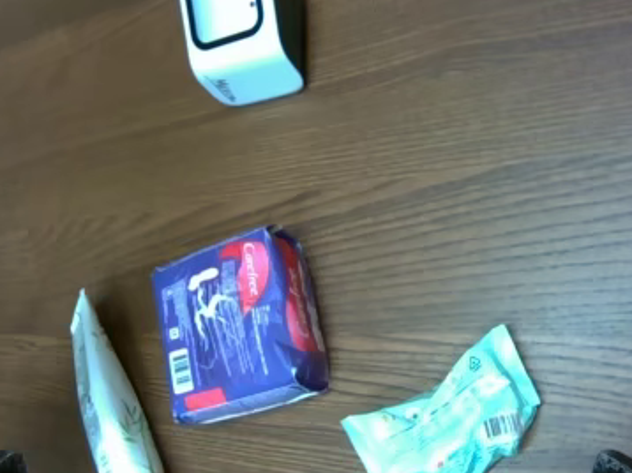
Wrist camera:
farther of the white tube and the green packet at (429,442): The white tube.
the white barcode at (179,359) camera distance: 45 centimetres.
width (the purple pack): 13 centimetres.
the purple pack at (233,293) to the green packet at (429,442) straight line: 17 centimetres.
